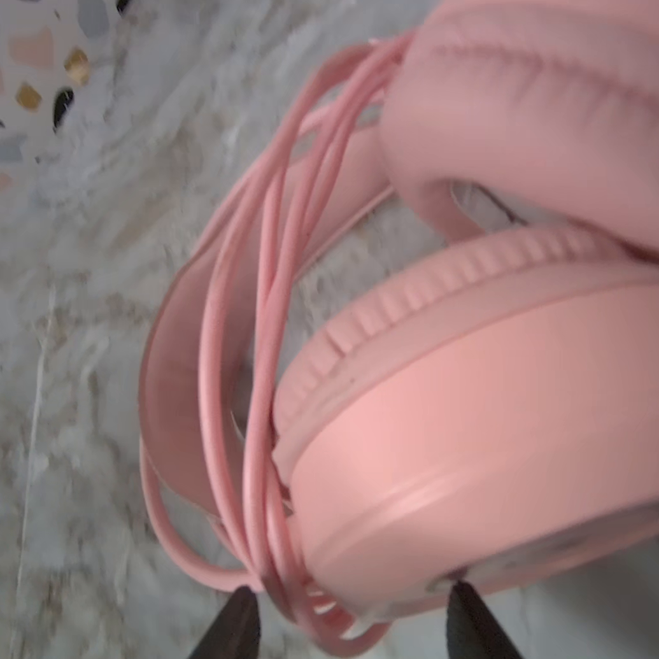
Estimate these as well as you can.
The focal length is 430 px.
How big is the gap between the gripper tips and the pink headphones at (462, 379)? ~5.9 centimetres.
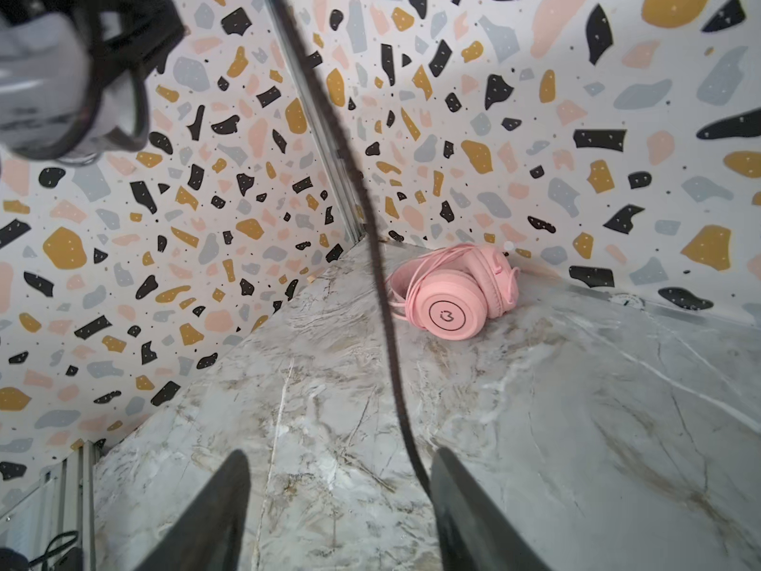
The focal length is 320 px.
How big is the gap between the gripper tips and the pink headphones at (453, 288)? ~37.7 centimetres.
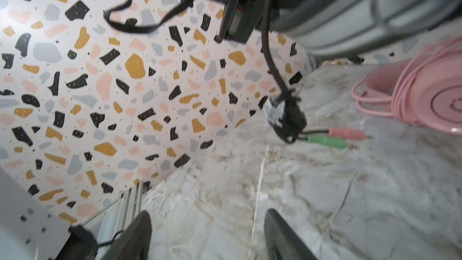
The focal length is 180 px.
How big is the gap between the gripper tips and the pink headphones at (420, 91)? ~34.6 centimetres.
